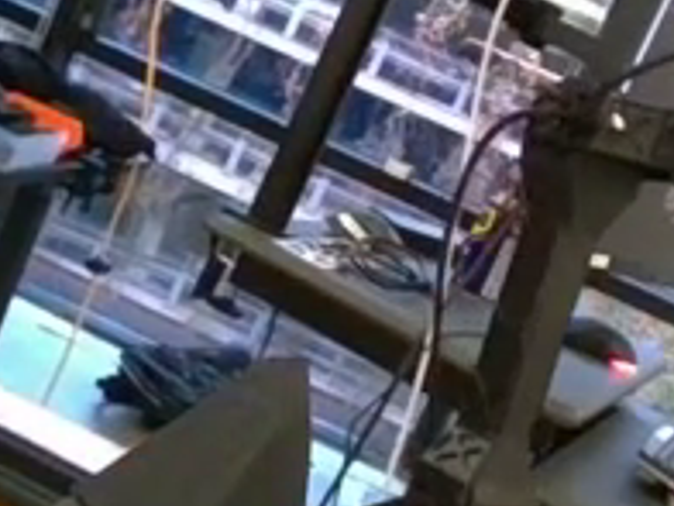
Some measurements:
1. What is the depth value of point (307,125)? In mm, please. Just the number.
1258
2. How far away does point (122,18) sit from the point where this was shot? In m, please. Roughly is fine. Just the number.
3.66
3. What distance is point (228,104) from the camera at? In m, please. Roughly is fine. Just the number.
3.62
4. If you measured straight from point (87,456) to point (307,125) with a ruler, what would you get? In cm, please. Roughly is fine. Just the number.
52
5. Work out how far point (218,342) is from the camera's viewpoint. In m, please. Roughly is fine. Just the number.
3.47
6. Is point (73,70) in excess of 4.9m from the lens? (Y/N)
N
